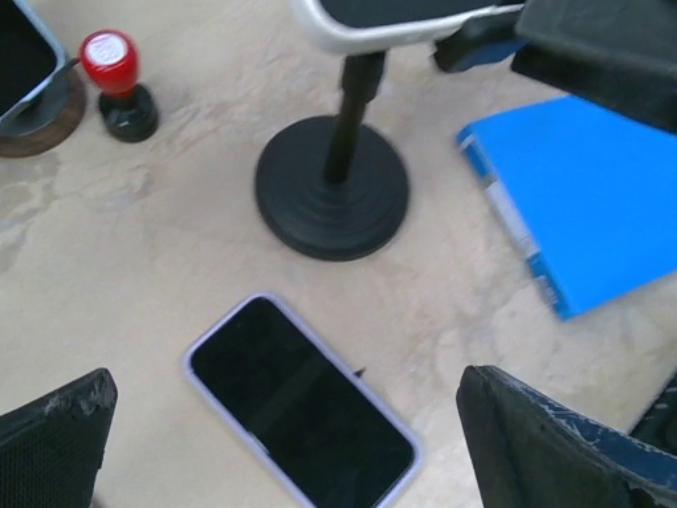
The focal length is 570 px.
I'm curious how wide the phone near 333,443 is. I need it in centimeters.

7.6 centimeters.

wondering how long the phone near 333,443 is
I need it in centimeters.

15.1 centimeters.

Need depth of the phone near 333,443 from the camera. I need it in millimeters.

348 millimeters.

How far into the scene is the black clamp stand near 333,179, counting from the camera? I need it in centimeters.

39.3 centimeters.

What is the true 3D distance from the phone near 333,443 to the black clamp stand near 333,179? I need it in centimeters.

17.5 centimeters.

